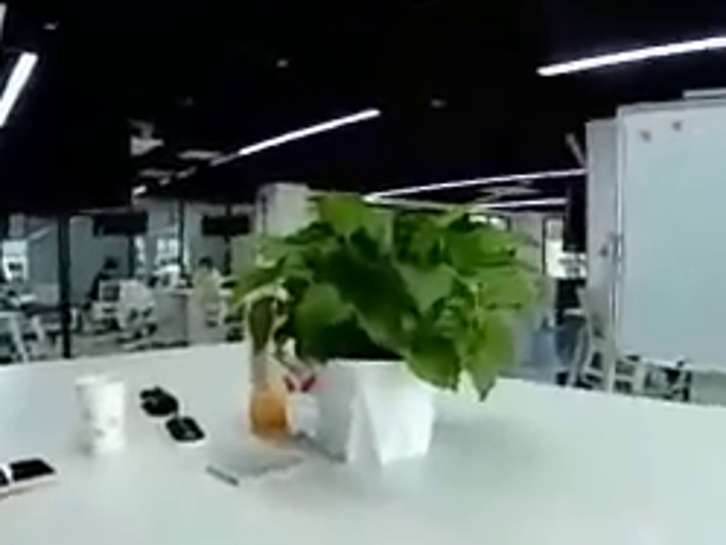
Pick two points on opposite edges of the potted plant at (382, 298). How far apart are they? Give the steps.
True size ≈ 24.8 cm
Edge pixels: (312, 225), (459, 379)
Size in pixels = sqrt((459 - 312)^2 + (379 - 225)^2) = 213 px
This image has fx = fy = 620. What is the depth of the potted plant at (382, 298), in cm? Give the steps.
Depth = focal length * true size / size in pixels = 620 * 24.8 / 213 = 72.2 cm
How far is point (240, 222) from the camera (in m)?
5.577
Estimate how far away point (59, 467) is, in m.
0.668
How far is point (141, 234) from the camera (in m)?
5.479
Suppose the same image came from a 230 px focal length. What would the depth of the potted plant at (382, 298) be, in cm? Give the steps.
Depth = focal length * true size / size in pixels = 230 * 24.8 / 213 = 26.8 cm
